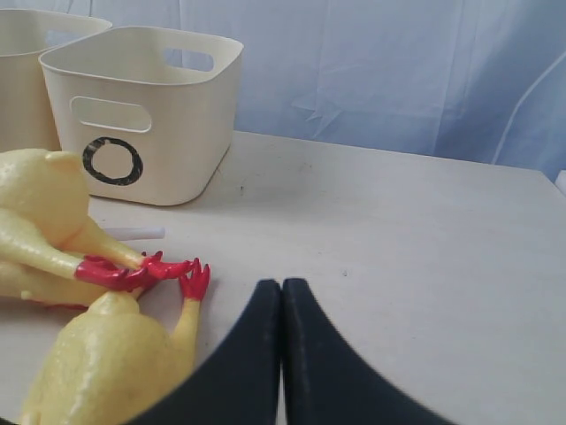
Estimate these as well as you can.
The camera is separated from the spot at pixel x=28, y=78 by 46 centimeters.
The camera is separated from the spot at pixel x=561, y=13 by 66 centimeters.
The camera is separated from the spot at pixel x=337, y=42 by 73 centimeters.
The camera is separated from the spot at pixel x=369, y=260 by 45 centimeters.
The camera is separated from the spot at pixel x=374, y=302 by 40 centimeters.
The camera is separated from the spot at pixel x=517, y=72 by 72 centimeters.
